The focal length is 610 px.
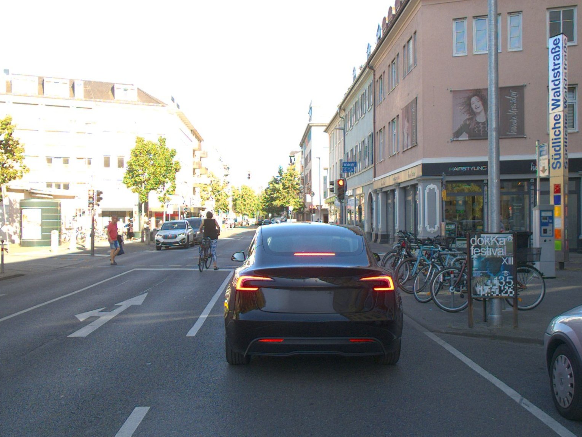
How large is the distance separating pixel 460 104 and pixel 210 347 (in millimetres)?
21954

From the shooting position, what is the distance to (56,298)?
12.4 m

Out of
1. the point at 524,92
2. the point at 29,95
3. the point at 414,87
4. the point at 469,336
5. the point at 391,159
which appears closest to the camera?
the point at 469,336

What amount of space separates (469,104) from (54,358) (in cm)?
2339

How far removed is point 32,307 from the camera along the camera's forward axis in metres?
11.0

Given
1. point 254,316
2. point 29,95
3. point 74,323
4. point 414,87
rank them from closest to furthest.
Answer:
point 254,316 < point 74,323 < point 414,87 < point 29,95

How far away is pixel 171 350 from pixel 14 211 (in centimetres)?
3882

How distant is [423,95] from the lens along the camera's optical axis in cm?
2743

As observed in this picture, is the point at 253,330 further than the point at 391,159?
No

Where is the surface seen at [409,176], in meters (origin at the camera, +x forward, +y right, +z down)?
(29.86, 5.78, -1.95)

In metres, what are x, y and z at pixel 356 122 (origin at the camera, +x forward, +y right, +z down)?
(47.73, 5.11, -7.11)

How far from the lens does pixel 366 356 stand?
580 cm

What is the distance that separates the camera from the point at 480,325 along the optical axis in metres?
8.61

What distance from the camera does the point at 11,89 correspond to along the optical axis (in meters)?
78.8

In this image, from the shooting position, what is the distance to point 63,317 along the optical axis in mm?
9699

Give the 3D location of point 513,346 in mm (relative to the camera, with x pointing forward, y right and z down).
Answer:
(7424, 2692, 1474)

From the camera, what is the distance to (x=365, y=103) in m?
43.6

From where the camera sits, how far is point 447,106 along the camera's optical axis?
27.1m

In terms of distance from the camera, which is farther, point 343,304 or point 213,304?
point 213,304

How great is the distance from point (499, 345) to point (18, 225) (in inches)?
1606

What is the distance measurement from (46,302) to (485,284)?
8.10 m

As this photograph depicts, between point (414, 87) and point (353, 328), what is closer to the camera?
point (353, 328)

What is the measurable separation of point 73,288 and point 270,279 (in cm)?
979
